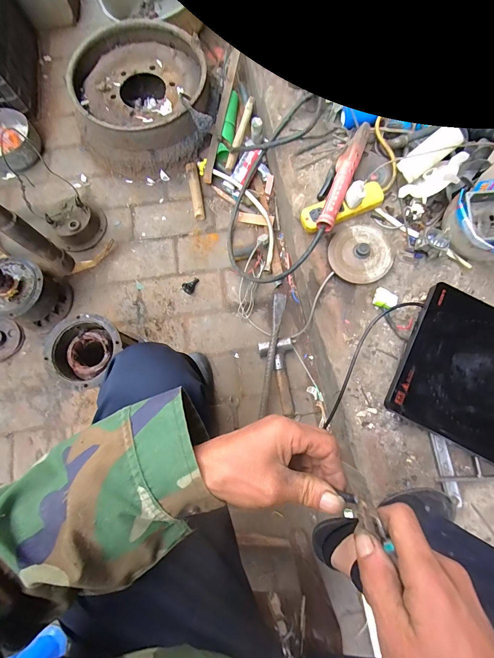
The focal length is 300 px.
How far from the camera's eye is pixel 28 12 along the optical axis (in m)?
0.97

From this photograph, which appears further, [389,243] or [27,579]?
[389,243]

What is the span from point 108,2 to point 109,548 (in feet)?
4.96

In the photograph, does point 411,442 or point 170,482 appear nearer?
point 170,482

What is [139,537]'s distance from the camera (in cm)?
26.9

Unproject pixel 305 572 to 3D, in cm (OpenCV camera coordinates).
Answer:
(10.7, 44.3, 55.4)

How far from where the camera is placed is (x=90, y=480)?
0.834 feet

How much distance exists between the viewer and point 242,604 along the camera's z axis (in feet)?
1.16

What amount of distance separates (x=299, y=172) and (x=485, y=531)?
87.3 centimetres

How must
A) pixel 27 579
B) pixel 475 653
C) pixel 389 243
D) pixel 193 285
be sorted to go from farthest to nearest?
pixel 193 285
pixel 389 243
pixel 27 579
pixel 475 653

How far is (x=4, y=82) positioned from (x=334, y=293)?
109.8 centimetres

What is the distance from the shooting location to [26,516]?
25.5 cm

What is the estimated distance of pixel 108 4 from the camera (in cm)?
100.6

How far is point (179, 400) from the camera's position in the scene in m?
0.28

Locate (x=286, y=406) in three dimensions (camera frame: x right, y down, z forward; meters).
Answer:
(0.103, 0.201, 0.783)

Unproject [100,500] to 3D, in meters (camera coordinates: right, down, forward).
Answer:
(-0.122, 0.143, 0.253)

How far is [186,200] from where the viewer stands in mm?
942

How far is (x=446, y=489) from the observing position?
1.924ft

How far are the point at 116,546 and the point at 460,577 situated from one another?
0.26 m

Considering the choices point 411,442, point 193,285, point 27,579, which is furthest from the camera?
point 193,285

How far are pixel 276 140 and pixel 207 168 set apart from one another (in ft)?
0.79

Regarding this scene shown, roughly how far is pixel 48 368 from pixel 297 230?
65.8 centimetres
